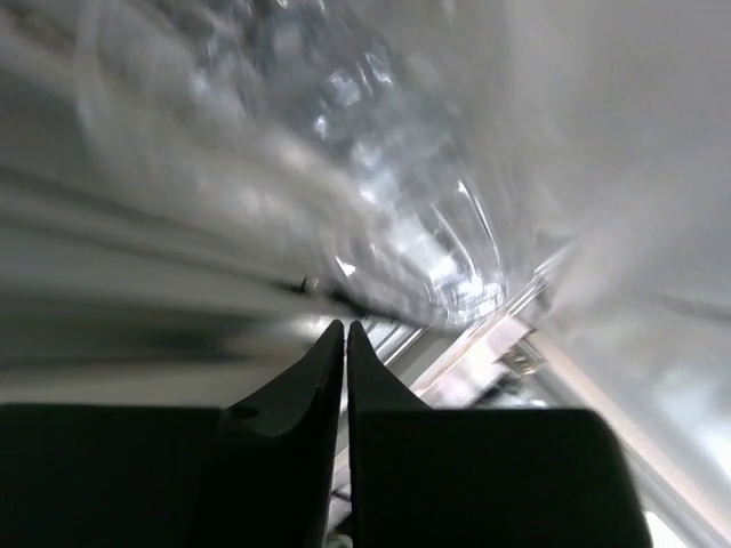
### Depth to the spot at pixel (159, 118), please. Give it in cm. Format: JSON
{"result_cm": 10.5}

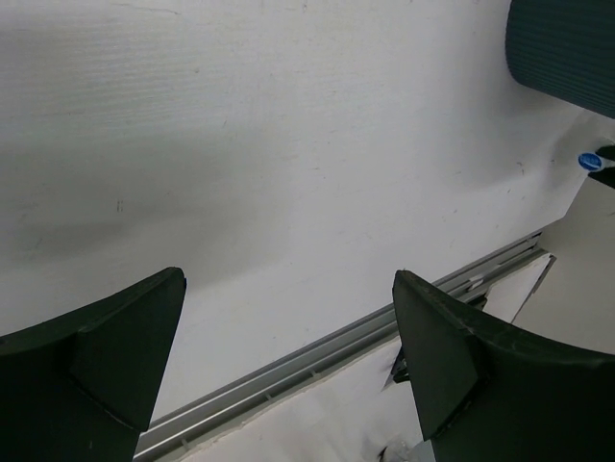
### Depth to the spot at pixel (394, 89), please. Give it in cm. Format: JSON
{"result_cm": 25.5}

